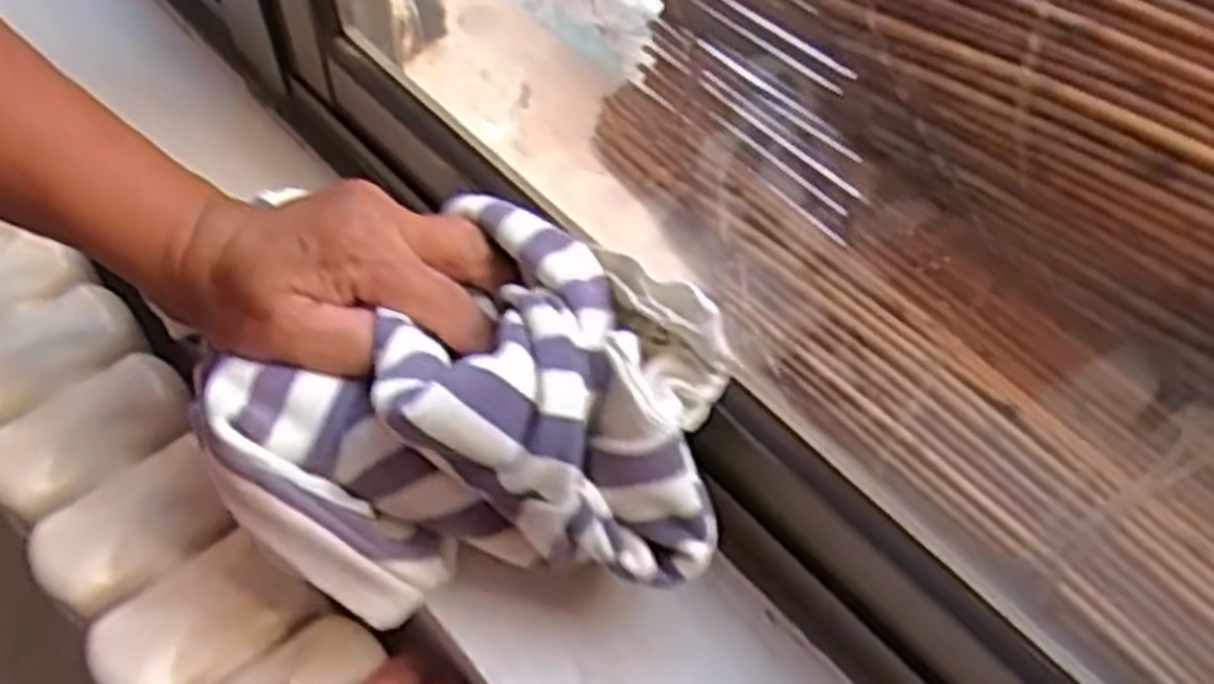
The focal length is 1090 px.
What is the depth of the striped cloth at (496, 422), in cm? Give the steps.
Edges: (193, 395), (720, 395)
Physical size ≈ 18.3 cm
Size in the image = 720 - 193 = 527 px
Distance from the camera = focal length * physical size / size in the image = 1090 * 18.3 / 527 = 37.9 cm
